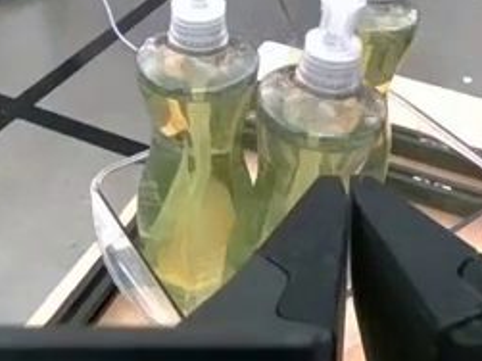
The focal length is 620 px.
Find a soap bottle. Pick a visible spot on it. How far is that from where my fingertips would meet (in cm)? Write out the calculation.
Where the fingertips would meet: at (350, 208), depth ≈ 11.0 cm
Soap bottle: at (319, 112), depth ≈ 28.7 cm
Ahead = object depth − fingertip depth = 28.7 − 11.0 = 17.7 cm
Right of the fingertips ≈ 0.2 cm
Down from the fingertips ≈ -1.3 cm
Total distance = √(ahead² + right² + down²) = √(17.7² + 0.2² + (-1.3)²) = 17.7 cm
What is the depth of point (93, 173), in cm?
169.4
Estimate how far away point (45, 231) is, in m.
1.518
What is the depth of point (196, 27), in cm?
29.7
